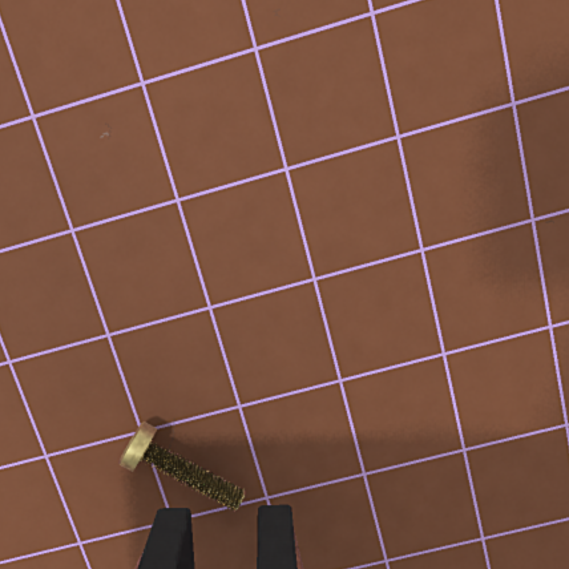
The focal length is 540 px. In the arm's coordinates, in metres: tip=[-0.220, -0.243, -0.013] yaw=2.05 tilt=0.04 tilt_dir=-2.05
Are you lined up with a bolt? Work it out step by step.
Bolt: at (180, 468)
Going straight down, the gripper lands at: (233, 511)
Gap right in the image ~ -0.011 m
Gap up in the image ~ 0.016 m
Image right, in the arm's axes = (cos(yaw), sin(yaw)) = (cos(2.05), sin(2.05)) = (-0.461, 0.887)
Image up, in the arm's axes = (-sin(yaw), cos(yaw)) = (-0.887, -0.461)
Move = gap right * image right + gap up * image up = -0.011 * (-0.461, 0.887) + 0.016 * (-0.887, -0.461) = (-0.009, -0.017) m
New position = tip + move = (-0.220, -0.243) + (-0.009, -0.017) = (-0.229, -0.260) m
Distance to move = sqrt((-0.009)**2 + (-0.017)**2) = 0.019 m
Lined up (within 0.02 m)? 0.019 < 0.02, so yes
